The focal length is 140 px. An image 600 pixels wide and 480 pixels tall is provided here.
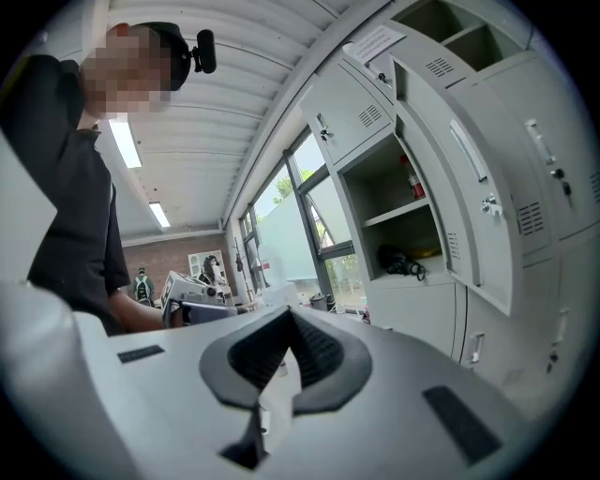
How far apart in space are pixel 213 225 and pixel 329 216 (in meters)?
4.12

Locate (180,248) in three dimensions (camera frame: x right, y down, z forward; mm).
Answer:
(-3538, 315, 3662)

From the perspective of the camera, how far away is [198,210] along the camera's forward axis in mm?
3291

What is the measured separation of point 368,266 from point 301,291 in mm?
1911

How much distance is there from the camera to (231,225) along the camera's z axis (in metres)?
3.99

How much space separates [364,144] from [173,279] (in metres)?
0.62

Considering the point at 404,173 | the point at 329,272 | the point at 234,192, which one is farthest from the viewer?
the point at 234,192

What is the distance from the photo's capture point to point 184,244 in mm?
3756

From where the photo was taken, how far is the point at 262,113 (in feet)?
4.84

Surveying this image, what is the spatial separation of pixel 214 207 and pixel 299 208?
284.4 centimetres

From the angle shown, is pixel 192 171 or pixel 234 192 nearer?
pixel 192 171

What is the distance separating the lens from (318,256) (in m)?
1.67

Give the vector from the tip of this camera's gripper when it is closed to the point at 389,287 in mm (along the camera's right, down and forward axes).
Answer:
(315, 106, 293)

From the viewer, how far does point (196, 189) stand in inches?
99.10

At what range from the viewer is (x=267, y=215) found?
2722 mm

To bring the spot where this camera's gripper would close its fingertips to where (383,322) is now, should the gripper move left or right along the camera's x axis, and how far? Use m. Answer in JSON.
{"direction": "right", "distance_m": 0.323}

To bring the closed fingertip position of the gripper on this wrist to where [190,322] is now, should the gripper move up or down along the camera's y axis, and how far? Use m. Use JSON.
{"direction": "down", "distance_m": 0.072}

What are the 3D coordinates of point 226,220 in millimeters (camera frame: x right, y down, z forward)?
(-2160, -563, 4169)

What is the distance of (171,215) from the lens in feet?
9.67

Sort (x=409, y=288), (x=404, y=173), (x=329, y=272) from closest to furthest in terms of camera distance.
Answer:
(x=409, y=288), (x=404, y=173), (x=329, y=272)

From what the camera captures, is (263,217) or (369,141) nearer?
(369,141)

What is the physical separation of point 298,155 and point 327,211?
956 millimetres

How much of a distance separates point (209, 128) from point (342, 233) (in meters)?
2.16

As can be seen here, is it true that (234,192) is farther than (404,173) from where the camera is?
Yes

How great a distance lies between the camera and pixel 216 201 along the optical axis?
322.5 centimetres

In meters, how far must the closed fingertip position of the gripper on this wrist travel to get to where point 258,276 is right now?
3.78

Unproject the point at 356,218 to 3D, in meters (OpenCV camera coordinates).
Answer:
(0.225, -0.073, 0.492)
